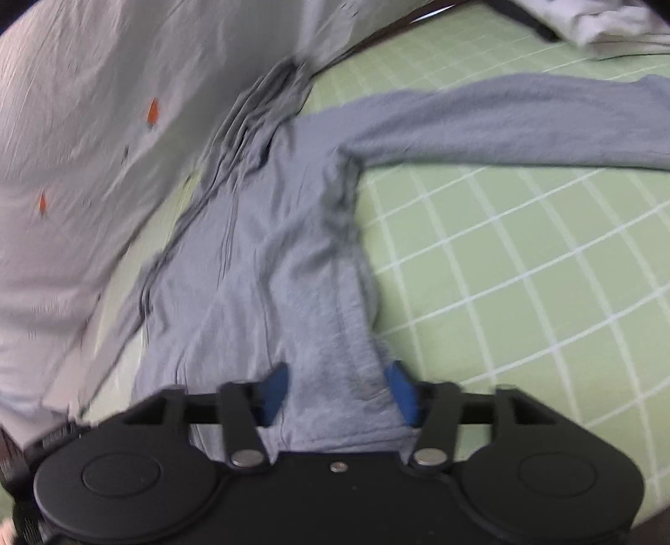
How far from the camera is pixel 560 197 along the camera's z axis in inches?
5.84

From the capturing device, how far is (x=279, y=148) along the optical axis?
351 mm

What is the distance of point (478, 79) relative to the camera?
23.8cm

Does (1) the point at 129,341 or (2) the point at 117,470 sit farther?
(1) the point at 129,341

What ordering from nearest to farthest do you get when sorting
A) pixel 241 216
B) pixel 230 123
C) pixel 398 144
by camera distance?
pixel 398 144, pixel 241 216, pixel 230 123

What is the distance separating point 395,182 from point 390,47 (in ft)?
1.154

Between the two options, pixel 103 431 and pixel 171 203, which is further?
pixel 171 203

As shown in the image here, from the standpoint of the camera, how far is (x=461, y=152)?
0.679 feet

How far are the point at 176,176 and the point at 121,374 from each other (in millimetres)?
441

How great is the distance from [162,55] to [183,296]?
45.7cm

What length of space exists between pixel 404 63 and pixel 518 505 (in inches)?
18.03

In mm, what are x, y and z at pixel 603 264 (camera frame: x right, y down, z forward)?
(136, -14, 119)

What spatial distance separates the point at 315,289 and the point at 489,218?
11.9 centimetres

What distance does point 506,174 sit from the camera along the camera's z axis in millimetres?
177

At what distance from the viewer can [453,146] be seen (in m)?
0.214

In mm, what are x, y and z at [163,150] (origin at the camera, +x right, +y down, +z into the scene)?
(-376, -299, 533)

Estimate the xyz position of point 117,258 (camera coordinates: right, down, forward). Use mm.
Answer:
(-608, -89, 686)

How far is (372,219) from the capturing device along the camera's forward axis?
22.7 cm

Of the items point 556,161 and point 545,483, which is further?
point 556,161

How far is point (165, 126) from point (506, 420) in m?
0.687

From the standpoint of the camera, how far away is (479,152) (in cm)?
19.7

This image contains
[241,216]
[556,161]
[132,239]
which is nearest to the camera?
[556,161]

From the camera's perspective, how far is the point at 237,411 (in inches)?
2.91
